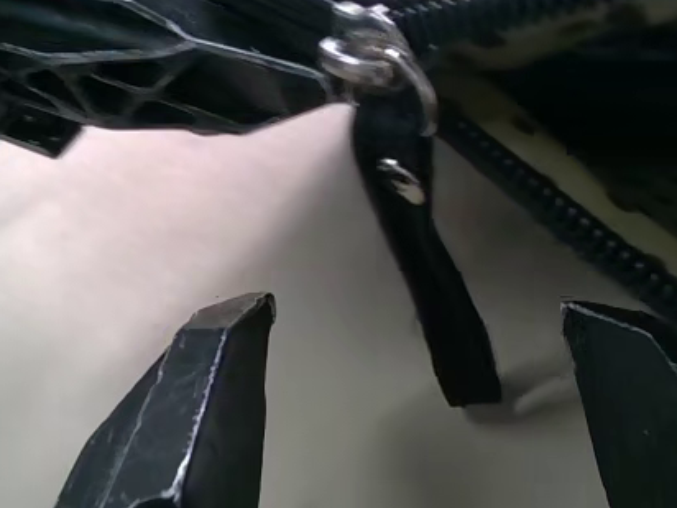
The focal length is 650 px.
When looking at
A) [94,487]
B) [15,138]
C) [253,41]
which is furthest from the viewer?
[15,138]

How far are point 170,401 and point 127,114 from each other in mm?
53

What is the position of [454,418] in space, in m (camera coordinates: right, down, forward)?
(0.021, 0.030, 0.118)

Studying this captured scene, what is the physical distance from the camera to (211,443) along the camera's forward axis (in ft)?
0.222

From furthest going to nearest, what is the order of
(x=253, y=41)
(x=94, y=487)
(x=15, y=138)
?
(x=15, y=138) → (x=253, y=41) → (x=94, y=487)

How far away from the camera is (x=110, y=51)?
9.0cm

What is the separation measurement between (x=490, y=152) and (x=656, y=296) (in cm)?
2.9

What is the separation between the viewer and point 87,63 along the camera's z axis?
93mm

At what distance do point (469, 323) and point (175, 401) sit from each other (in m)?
0.056

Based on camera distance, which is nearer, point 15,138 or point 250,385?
point 250,385

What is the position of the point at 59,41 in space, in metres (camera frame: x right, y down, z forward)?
(-0.039, -0.030, 0.093)

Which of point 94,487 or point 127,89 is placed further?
point 127,89

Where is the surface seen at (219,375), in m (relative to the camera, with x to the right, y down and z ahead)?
(-0.013, 0.013, 0.072)

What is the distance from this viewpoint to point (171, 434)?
0.212ft

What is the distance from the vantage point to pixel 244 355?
8.1 cm

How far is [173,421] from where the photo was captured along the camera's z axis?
66 millimetres

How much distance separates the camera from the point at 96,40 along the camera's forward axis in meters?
0.091

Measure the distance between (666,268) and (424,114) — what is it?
0.120 ft

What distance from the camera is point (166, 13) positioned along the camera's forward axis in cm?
8.6

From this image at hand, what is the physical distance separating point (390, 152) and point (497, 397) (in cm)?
5.1

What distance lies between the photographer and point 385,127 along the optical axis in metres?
0.085
